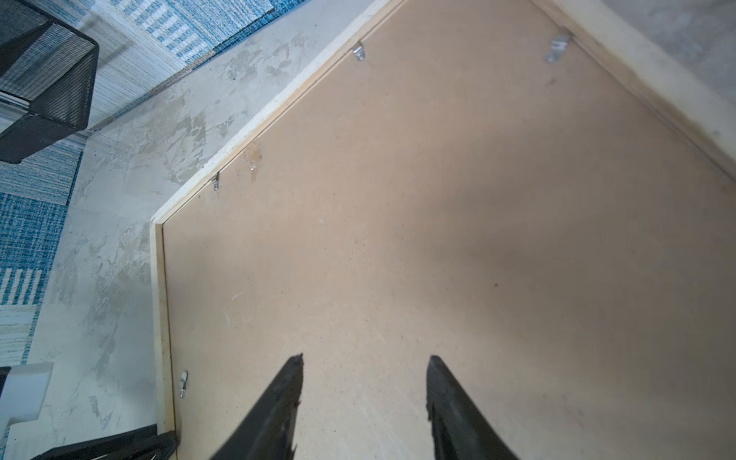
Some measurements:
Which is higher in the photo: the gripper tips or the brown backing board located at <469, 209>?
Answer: The brown backing board located at <469, 209>.
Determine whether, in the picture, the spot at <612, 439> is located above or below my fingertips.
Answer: Below.
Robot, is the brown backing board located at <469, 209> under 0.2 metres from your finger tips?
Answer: Yes.
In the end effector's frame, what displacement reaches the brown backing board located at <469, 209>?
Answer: Right 0.070 metres / up 0.021 metres / forward 0.093 metres.
